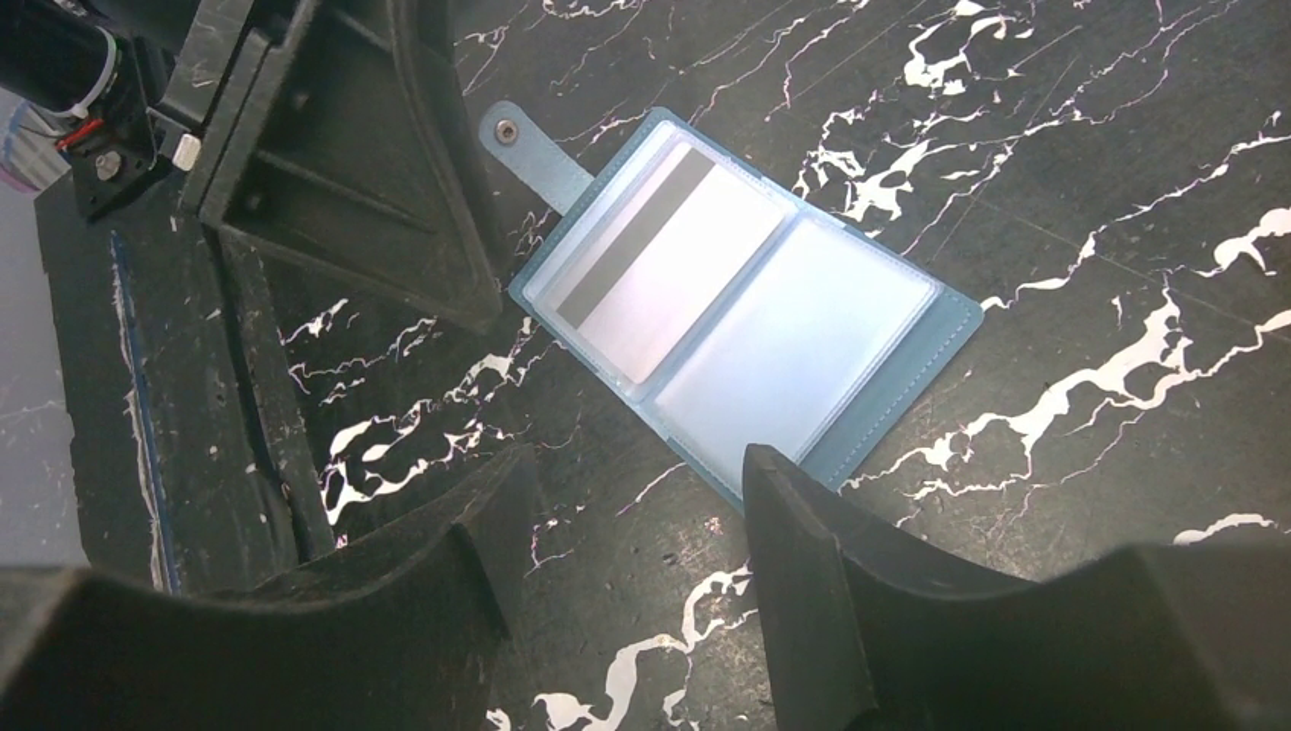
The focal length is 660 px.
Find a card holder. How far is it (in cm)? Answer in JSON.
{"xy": [760, 328], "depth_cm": 23.9}
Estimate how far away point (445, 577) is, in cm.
8.6
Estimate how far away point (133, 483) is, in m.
0.349
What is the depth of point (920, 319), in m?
0.213
